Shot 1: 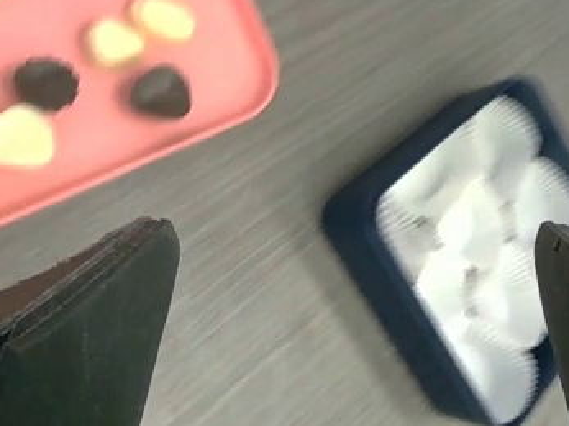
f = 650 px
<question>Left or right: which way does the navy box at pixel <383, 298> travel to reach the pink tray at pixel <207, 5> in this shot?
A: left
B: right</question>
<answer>A</answer>
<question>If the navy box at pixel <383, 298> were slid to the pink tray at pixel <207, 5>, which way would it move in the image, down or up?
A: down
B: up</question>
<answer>B</answer>
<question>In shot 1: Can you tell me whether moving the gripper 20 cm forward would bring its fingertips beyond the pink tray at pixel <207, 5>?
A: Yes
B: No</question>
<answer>B</answer>
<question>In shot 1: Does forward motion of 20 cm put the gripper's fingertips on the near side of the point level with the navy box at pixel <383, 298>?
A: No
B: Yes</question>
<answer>A</answer>
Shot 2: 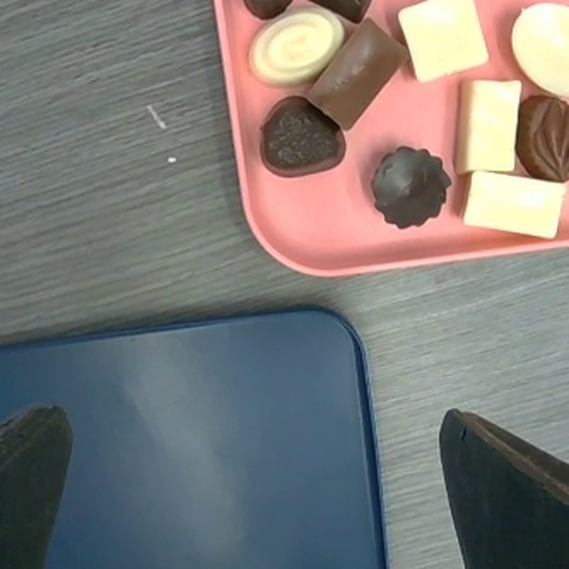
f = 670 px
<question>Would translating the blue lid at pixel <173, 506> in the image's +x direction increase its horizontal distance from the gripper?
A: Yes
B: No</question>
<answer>B</answer>
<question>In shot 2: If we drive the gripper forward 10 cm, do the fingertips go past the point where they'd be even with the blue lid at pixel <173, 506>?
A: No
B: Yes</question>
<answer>B</answer>
